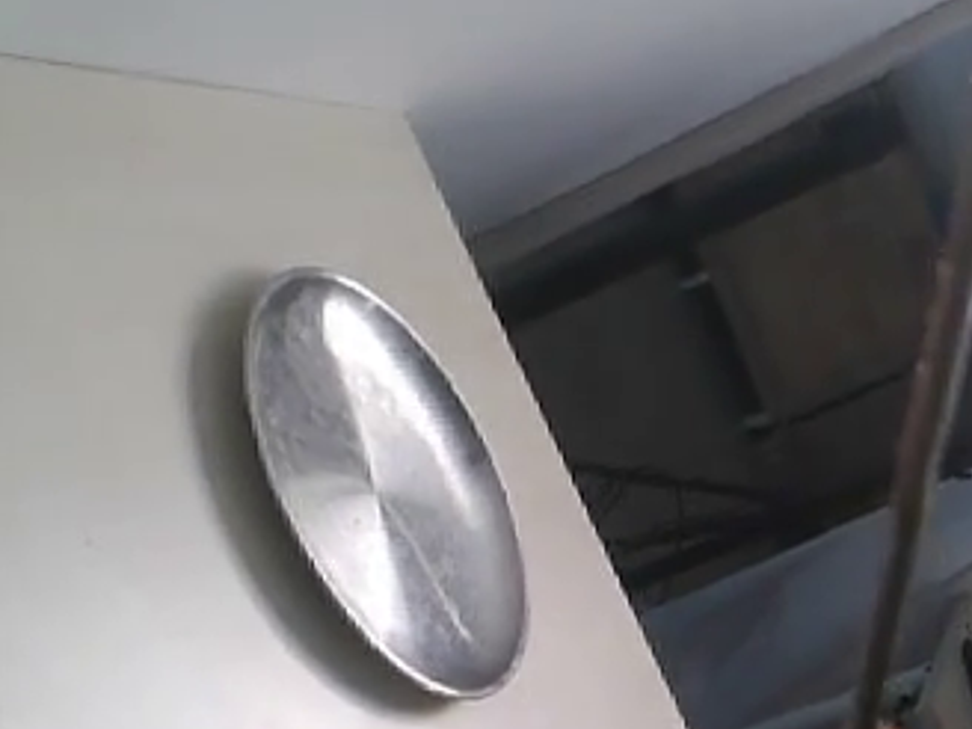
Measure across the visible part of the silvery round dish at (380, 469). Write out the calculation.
Real span ≈ 20.3 cm
Edges: (281, 274), (489, 690)
Span in pixels = √((489 - 281)² + (690 - 274)²) = 465 px
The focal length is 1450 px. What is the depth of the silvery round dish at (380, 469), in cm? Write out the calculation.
Depth = focal length × real span / span in pixels = 1450 × 20.3 / 465 = 63.3 cm
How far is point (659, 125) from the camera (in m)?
1.320
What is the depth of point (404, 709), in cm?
60.8
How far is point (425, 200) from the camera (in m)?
0.845
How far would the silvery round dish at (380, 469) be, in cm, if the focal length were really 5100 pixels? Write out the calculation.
Depth = focal length × real span / span in pixels = 5100 × 20.3 / 465 = 222.6 cm
